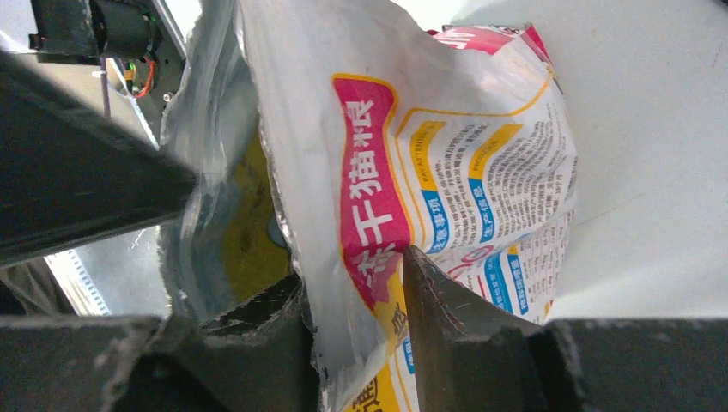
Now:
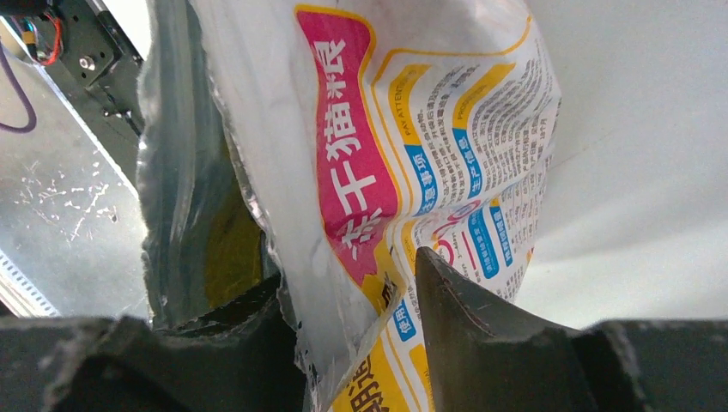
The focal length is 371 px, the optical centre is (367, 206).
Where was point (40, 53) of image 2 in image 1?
[135, 88]
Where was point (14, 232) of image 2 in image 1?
hidden
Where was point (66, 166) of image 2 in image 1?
hidden
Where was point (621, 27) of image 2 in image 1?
[650, 96]
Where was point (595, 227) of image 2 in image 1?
[623, 288]
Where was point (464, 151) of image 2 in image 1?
[479, 199]
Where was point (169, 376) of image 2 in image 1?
on the gripper
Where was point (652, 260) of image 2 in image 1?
hidden
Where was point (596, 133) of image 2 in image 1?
[624, 194]
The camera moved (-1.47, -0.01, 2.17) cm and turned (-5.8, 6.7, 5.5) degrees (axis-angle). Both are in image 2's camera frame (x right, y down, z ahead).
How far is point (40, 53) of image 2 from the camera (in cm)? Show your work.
Same point in image 1: (135, 88)
Lens distortion: small
Without the rotation = (135, 88) rotated by (5.8, -6.7, -5.5) degrees = (45, 61)
Shift in y = 61 - 53 = 8 px, too small to triangulate
Depth ≈ 40.5 cm
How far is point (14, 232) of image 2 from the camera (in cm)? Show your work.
Same point in image 1: hidden, so can't triangulate
Depth ≈ 56.5 cm
